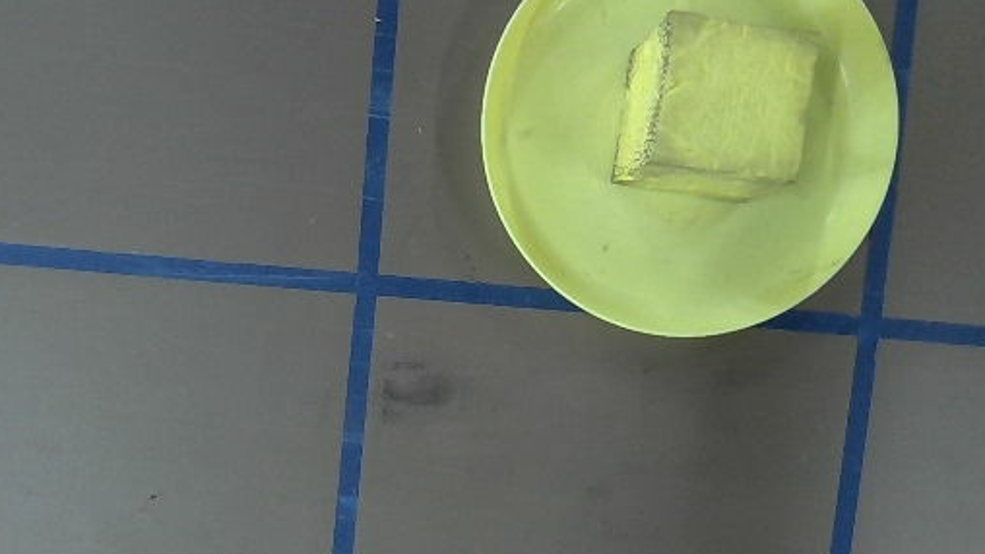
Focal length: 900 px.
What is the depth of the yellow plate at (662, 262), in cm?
40.1
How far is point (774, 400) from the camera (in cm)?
42.4
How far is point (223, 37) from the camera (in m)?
0.410
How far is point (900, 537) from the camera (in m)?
0.429
